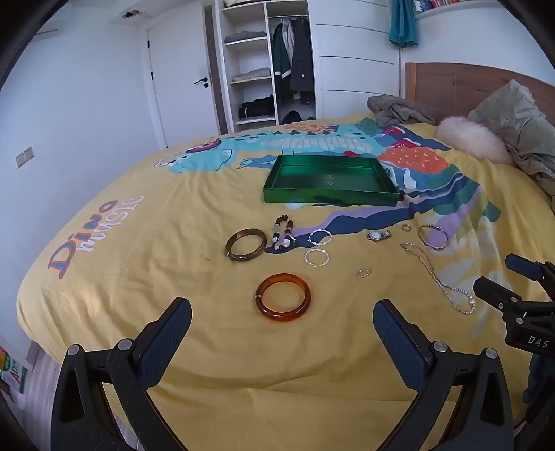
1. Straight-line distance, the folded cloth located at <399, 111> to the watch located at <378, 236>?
About 81.6 cm apart.
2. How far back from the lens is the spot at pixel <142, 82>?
I'd say 160.5 cm.
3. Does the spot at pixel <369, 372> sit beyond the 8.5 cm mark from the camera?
yes
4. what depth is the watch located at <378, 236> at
36.3 cm, roughly.
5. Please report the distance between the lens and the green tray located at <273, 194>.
Roughly 45.9 cm from the viewpoint.
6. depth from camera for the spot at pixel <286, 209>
Estimated at 44.9 cm.
